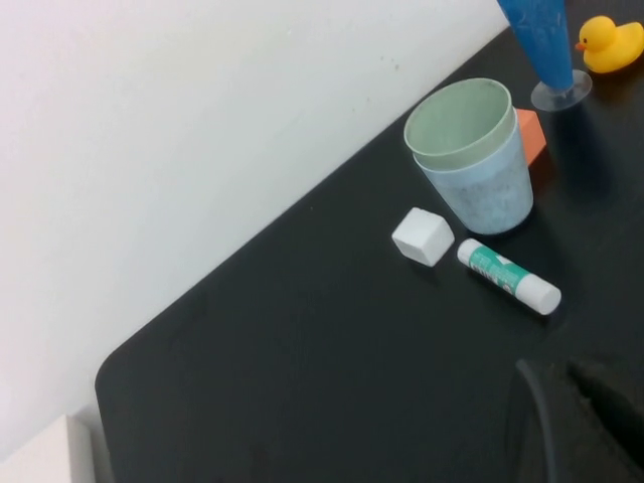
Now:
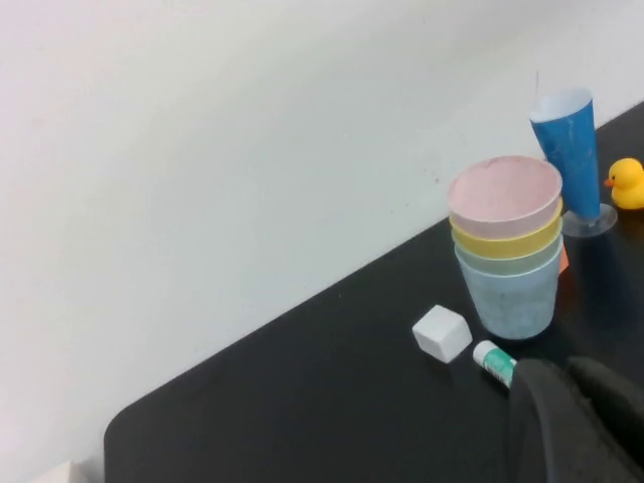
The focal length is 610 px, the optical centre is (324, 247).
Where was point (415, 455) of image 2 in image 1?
[411, 366]
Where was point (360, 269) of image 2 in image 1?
[328, 176]
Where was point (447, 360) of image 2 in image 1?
[431, 264]
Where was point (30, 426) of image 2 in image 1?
[16, 389]
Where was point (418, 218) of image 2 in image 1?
[381, 112]
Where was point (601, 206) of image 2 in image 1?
[574, 73]
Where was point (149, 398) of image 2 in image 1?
[133, 342]
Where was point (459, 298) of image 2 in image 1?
[435, 195]
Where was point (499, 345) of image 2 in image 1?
[482, 242]
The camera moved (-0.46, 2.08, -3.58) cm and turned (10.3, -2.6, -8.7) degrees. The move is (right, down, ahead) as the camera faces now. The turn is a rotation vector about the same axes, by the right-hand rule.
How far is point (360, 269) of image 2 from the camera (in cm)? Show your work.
Match in image 1: (328, 176)
Lens distortion: small
With the camera's turn undone = (328, 176) rotated by (-10.3, 2.6, 8.7) degrees = (358, 289)
Parallax in y = 289 − 269 = 20 px
Pixels from centre = 289 − 247 = 42 px
Depth = (focal length × move down − pixels from centre × move ahead) ÷ parallax = (610 × 2.08 − 42 × (-3.58)) ÷ 20 = (1268.8 − (-150.36)) ÷ 20 = 1419.16 ÷ 20 = 71.0 cm
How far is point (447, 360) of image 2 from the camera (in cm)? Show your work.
Match in image 1: (431, 264)
Lens distortion: small
With the camera's turn undone = (431, 264) rotated by (-10.3, 2.6, 8.7) degrees = (450, 395)
Parallax in y = 395 − 360 = 35 px
Pixels from centre = 395 − 247 = 148 px
Depth = (focal length × move down − pixels from centre × move ahead) ÷ parallax = (610 × 2.08 − 148 × (-3.58)) ÷ 35 = (1268.8 − (-529.84)) ÷ 35 = 1798.64 ÷ 35 = 51.4 cm
